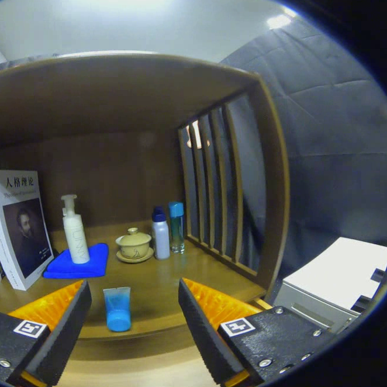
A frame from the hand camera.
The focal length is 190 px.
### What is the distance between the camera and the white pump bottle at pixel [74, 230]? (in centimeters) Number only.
34.9

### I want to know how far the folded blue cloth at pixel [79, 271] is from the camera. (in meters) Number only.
0.312

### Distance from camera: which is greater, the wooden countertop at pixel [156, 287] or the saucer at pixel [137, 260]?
saucer

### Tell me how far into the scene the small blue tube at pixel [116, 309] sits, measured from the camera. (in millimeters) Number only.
195

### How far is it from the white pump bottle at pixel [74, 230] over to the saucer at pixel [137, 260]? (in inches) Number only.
6.3

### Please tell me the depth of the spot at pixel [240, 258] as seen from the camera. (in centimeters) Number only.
35.6

